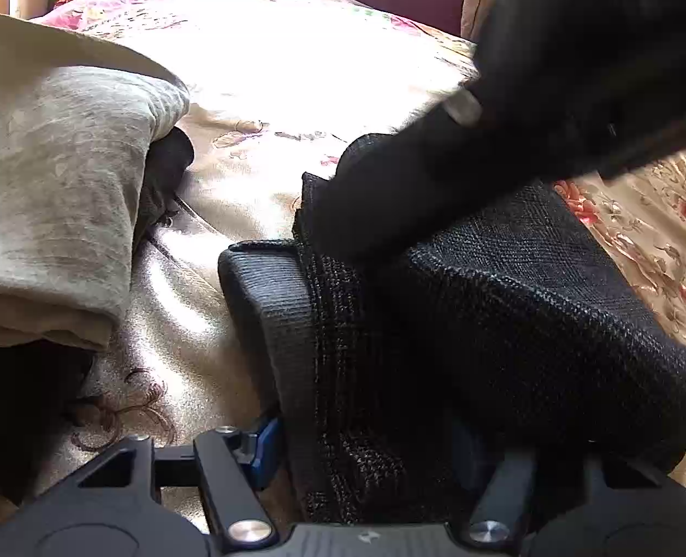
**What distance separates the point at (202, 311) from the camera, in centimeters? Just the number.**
17.4

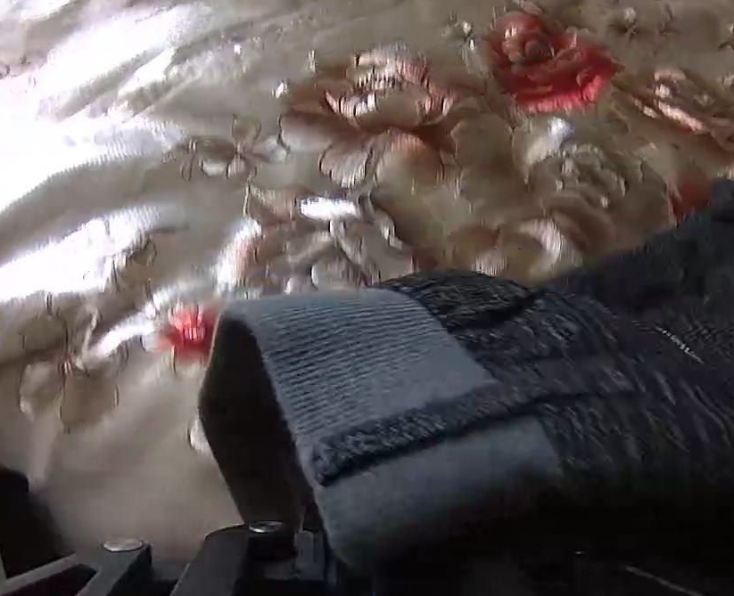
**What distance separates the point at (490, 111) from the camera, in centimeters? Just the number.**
35.0

